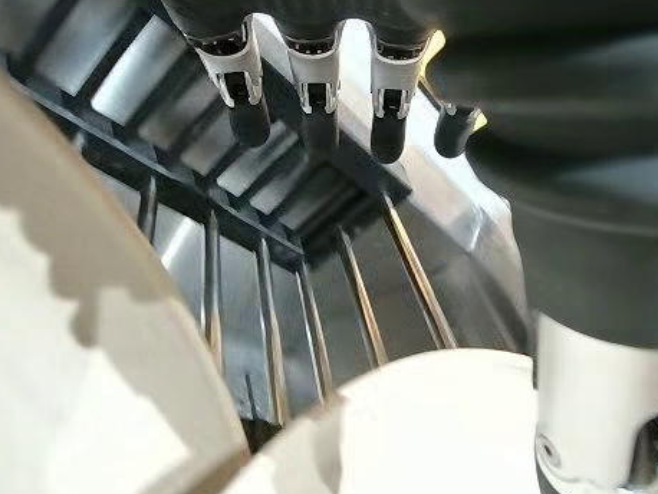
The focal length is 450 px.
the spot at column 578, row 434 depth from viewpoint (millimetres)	83
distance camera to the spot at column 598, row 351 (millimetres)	71
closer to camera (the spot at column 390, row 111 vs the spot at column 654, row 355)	spot at column 654, row 355
